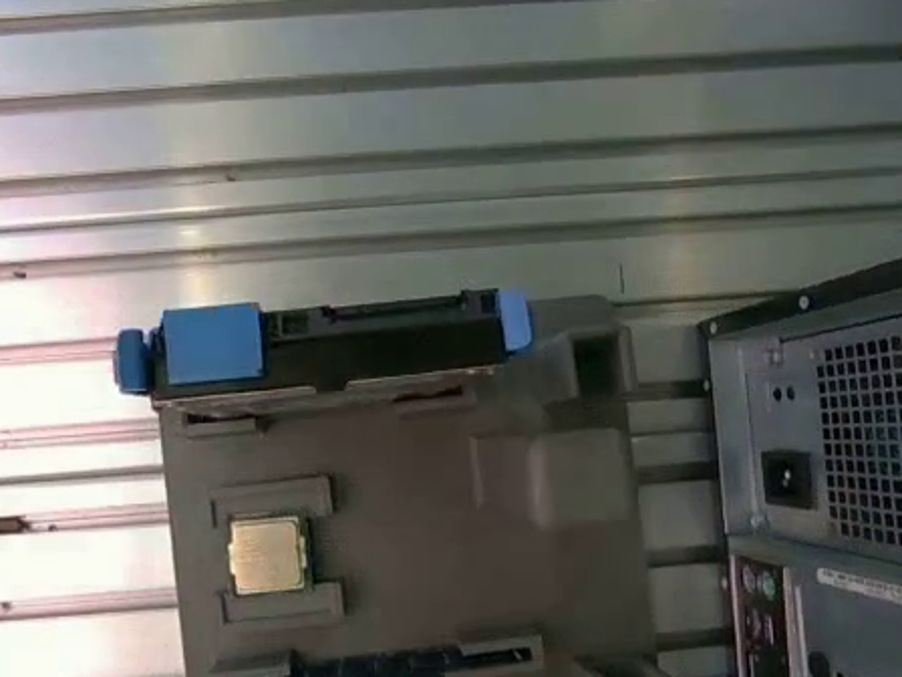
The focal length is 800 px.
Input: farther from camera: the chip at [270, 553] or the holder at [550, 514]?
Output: the chip
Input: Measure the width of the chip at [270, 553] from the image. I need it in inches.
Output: 1.4 in
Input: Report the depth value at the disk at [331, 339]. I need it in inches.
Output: 8.8 in
